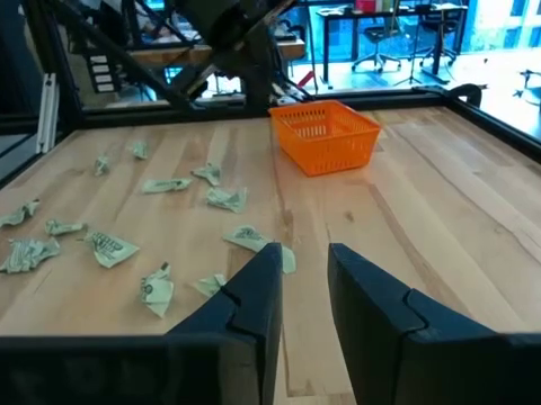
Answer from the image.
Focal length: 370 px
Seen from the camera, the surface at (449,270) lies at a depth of 31 centimetres.
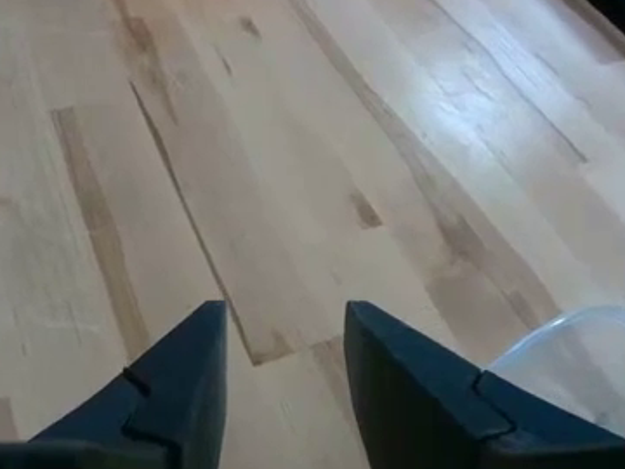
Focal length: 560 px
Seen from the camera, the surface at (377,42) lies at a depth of 36 centimetres.
